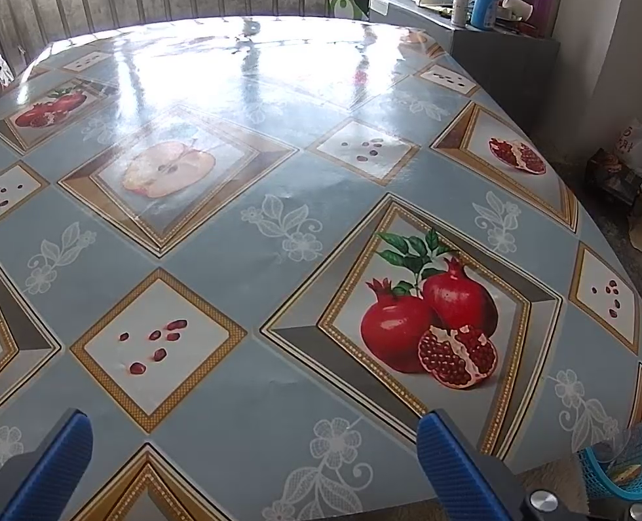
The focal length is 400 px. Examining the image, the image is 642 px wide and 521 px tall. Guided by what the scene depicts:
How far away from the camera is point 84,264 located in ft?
0.698

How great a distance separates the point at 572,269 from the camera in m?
0.246

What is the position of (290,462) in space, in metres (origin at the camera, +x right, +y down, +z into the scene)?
(-0.011, 0.084, 0.154)

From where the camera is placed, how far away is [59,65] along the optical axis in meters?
0.446

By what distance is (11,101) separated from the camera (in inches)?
14.62

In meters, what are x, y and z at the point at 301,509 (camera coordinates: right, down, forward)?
(-0.004, 0.100, 0.142)

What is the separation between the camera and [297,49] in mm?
447

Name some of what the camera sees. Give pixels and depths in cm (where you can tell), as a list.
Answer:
- blue basket (633, 464)
- table (224, 232): 23.7 cm

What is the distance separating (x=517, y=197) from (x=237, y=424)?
0.260 meters

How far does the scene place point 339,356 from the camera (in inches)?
7.49

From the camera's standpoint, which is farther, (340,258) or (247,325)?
(340,258)

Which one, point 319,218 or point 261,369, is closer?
point 261,369

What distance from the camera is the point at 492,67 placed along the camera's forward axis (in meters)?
0.999

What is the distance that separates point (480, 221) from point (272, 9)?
89.71 inches

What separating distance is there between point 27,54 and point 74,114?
2.262m

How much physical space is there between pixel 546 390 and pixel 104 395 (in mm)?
227

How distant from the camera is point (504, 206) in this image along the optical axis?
27.9 centimetres

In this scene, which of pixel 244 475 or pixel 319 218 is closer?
pixel 244 475
